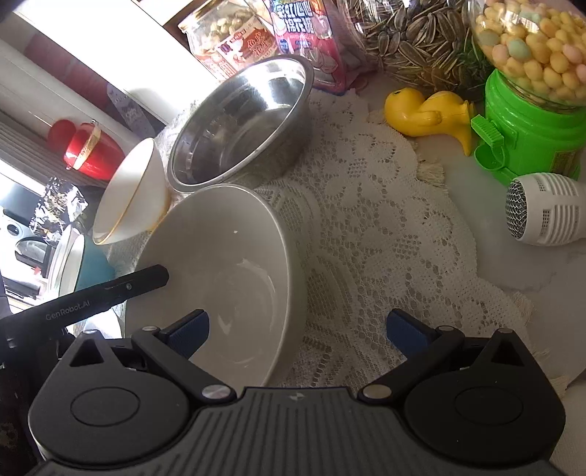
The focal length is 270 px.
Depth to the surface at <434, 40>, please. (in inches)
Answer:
4.7 in.
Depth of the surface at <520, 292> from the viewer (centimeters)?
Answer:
11.4 cm.
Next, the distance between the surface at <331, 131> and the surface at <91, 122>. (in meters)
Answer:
1.581 m.
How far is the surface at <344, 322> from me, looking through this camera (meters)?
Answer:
0.164 m.
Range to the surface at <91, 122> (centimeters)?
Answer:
108.7 cm.
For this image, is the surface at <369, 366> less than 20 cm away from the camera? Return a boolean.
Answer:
True
